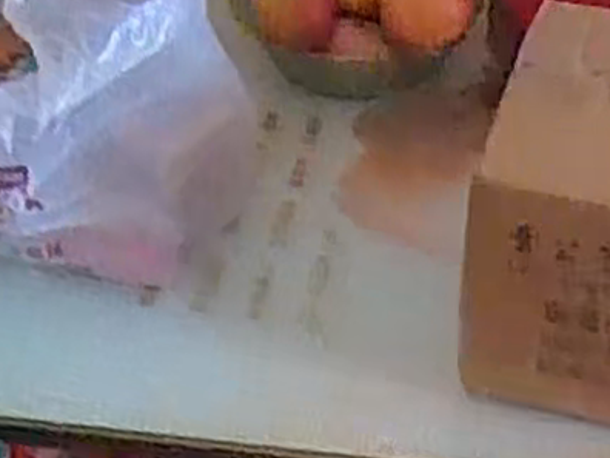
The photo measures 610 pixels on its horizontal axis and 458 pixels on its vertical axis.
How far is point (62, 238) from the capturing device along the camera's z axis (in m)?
0.79

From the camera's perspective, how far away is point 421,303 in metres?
0.81

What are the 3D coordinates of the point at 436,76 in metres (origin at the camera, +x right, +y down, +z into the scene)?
(0.114, -0.132, 0.962)

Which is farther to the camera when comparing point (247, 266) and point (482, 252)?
point (247, 266)

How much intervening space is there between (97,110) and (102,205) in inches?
2.79

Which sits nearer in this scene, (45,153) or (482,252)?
(482,252)

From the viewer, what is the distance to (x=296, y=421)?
27.43 inches

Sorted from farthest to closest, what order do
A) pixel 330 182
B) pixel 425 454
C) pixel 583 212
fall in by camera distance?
pixel 330 182, pixel 425 454, pixel 583 212

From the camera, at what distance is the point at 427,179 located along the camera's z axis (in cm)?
92.8

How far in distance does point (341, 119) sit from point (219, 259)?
0.718 feet

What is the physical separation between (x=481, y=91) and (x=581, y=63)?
26.9cm

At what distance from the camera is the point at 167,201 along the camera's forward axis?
802 mm

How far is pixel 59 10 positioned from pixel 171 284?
7.99 inches

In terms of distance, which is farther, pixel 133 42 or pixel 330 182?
pixel 330 182

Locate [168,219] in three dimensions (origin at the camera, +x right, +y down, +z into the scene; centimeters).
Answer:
(-9.5, -0.7, 80.2)

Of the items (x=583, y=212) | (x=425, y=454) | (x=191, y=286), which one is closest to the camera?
(x=583, y=212)

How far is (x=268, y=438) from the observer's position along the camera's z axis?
2.272 feet

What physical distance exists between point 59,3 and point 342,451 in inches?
13.02

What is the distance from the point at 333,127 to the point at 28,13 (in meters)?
0.31

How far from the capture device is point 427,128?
964 mm

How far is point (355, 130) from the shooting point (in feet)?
3.17

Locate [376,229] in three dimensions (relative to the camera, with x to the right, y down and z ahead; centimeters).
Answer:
(5.5, 0.0, 86.9)

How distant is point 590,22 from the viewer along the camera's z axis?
2.457ft
